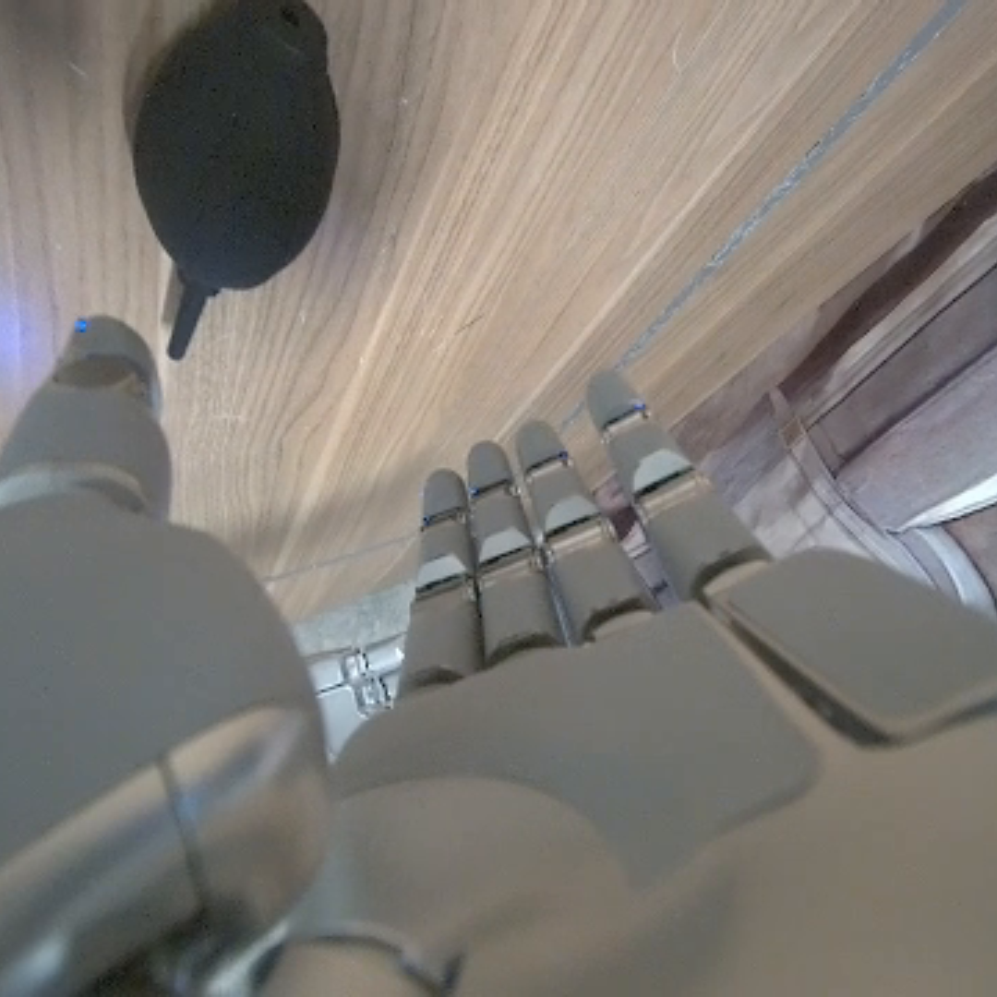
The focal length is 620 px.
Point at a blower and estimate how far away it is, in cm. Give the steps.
Pixel: (239, 145)
Opposite edges: (139, 189), (336, 157)
Apparent size = sqrt((336 - 139)**2 + (189 - 157)**2) = 200 px
Real size ~ 5.4 cm
Distance = focal length * real size / apparent size = 620 * 5.4 / 200 = 16.7 cm
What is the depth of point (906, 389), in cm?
54.6
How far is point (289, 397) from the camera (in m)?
0.352
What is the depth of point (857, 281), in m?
0.591
